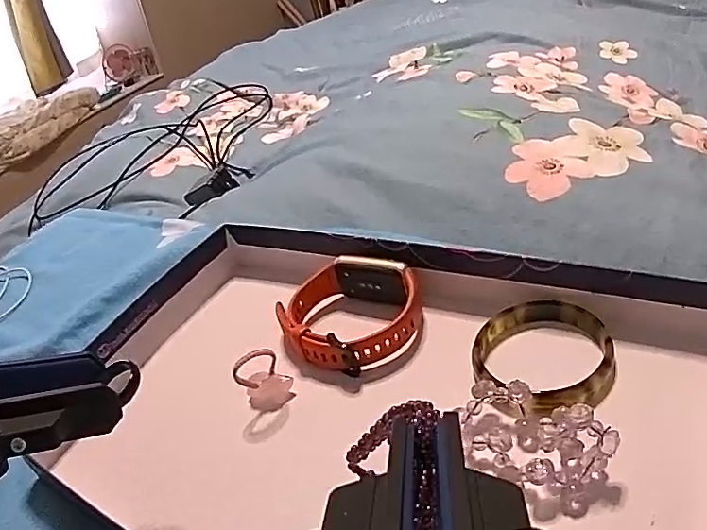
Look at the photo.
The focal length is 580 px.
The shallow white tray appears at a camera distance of 227 mm.
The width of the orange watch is 69 mm.
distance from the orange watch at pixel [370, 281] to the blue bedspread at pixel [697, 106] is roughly 578 mm
